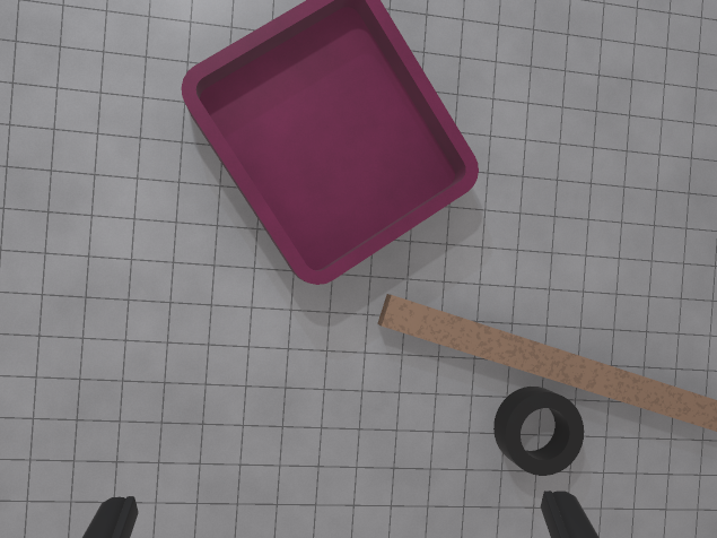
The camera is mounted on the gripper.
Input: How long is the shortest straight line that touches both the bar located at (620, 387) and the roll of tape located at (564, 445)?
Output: 0.7 cm
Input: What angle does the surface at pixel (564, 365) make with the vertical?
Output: 90 deg
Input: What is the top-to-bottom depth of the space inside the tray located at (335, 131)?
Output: 2.0 cm
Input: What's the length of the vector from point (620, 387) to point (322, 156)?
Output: 23.7 cm
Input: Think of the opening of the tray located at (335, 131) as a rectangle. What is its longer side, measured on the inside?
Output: 12.4 cm
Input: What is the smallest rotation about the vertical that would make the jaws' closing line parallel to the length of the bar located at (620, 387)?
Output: 18 deg
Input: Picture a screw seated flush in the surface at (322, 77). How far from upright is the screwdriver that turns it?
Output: 0 deg
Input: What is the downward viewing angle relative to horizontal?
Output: 81 deg
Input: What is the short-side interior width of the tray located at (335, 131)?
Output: 10.9 cm
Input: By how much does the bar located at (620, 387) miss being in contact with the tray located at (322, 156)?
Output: 2.8 cm
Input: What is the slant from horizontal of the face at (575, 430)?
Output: 2 deg
